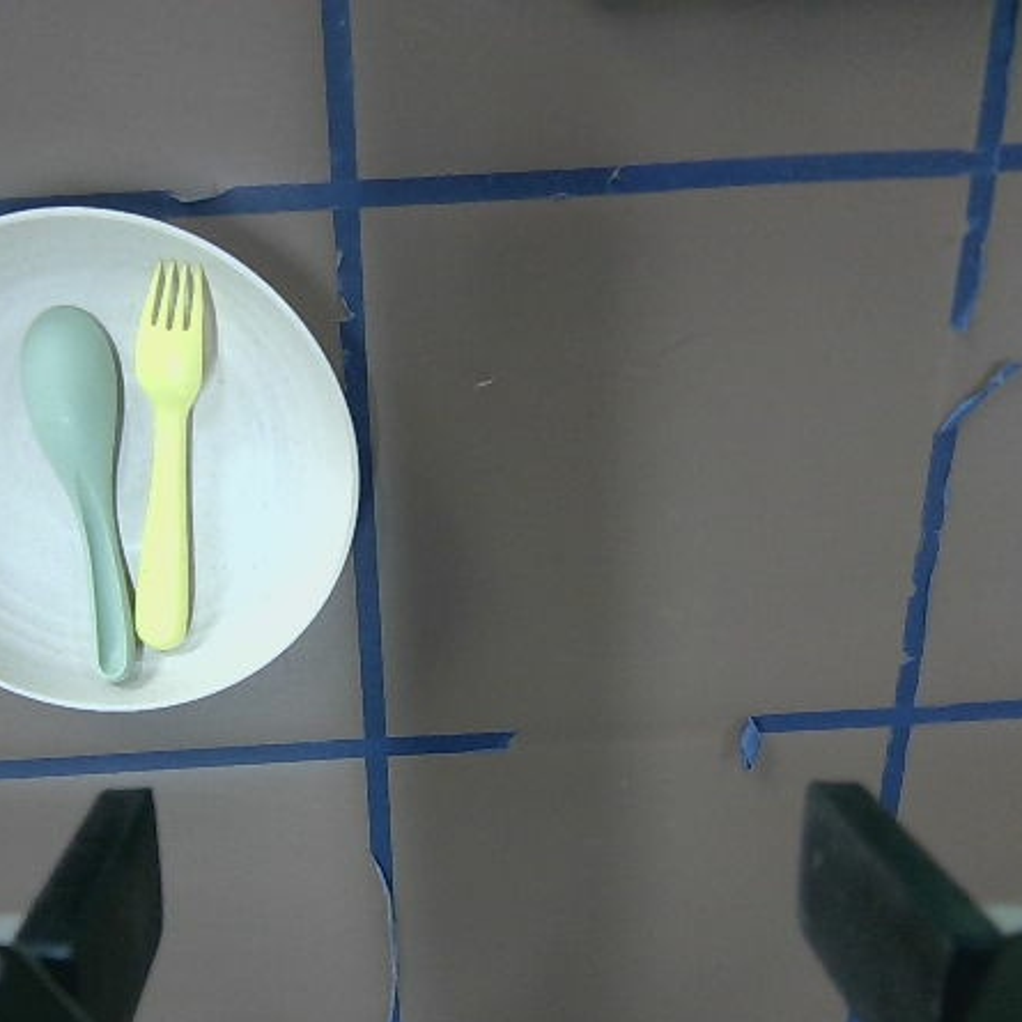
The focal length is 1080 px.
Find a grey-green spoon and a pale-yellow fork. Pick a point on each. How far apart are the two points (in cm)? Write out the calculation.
Grey-green spoon: pixel (95, 460), depth ≈ 41.3 cm
Pale-yellow fork: pixel (166, 494), depth ≈ 42.2 cm
Difference across the image ≈ 2.8 cm
Depth difference = 42.2 - 41.3 = 0.9 cm
Distance = sqrt(difference across the image^2 + depth difference^2) = sqrt(2.8^2 + 0.9^2) = 2.9 cm
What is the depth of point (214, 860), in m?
0.503
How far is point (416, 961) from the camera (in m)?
0.529
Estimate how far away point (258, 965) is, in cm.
52.7
